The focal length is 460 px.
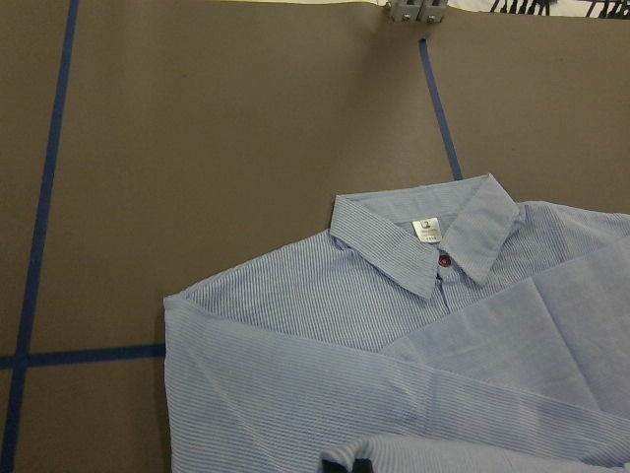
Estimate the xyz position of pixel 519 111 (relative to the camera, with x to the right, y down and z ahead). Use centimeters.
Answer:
(23.5, -14.7, 52.8)

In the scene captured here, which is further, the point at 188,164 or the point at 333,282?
the point at 188,164

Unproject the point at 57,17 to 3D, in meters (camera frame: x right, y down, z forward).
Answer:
(-0.283, -0.243, 0.499)

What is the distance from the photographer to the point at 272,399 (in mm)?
351

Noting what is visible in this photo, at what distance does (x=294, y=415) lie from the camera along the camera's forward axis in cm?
34.8

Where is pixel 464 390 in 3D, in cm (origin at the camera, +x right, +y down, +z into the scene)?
(12.2, 12.4, 37.5)

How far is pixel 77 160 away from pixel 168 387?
232 mm

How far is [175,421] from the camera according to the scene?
33.8 centimetres

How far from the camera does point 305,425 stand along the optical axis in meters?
0.347

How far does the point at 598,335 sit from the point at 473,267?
12.0 cm

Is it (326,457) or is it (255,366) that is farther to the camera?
(255,366)

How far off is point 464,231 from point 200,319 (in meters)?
0.258

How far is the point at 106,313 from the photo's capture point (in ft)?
1.220

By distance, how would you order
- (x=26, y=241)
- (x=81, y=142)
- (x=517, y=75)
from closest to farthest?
(x=26, y=241) → (x=81, y=142) → (x=517, y=75)

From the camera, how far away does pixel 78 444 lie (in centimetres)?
33.0

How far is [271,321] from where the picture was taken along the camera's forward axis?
379mm

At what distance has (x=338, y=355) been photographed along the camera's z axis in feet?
1.215

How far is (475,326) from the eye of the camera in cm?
40.0

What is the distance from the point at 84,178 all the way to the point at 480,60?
0.464 m

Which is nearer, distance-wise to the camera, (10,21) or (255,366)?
(255,366)

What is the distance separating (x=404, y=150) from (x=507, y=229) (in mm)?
130

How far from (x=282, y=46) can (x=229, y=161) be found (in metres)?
0.168

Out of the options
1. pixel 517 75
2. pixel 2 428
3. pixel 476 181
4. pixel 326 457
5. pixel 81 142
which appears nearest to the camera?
pixel 326 457
